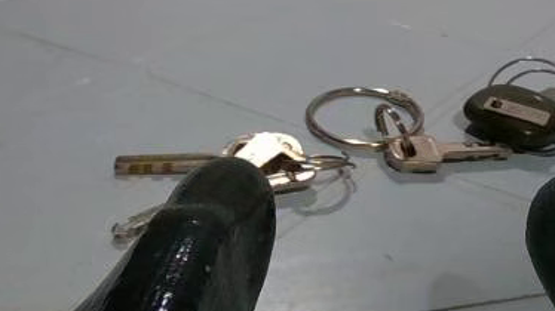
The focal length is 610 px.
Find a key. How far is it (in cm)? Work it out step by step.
Pixel: (431, 151)
Edge pixels: (385, 153), (511, 153)
Apparent size = 511 − 385 = 126 px
Actual size ≈ 4.4 cm
Depth = focal length × actual size / apparent size = 610 × 4.4 / 126 = 21.3 cm
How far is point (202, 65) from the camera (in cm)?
25.3
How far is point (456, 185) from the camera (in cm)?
19.1
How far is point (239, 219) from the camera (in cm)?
8.3
